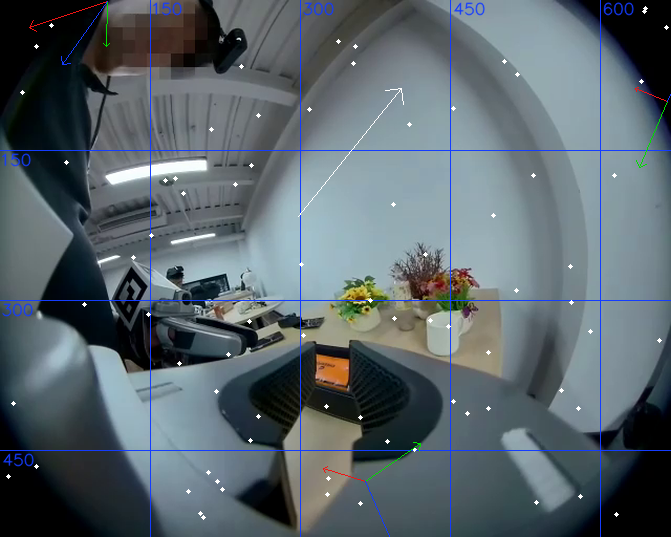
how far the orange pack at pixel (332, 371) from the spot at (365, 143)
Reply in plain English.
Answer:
Roughly 126.0 centimeters.
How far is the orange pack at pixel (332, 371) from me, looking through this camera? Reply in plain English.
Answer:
It's roughly 29.1 centimeters from the lens.
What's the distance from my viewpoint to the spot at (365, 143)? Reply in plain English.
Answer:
Roughly 92.0 centimeters from the viewpoint.
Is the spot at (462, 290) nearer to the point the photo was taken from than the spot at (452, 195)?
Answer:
Yes.
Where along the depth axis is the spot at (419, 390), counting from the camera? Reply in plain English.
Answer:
That's 5.1 centimeters.
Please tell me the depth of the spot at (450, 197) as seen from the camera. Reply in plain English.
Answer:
That's 65.1 centimeters.
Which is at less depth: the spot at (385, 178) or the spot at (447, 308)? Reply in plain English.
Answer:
The spot at (447, 308) is the nearer one.
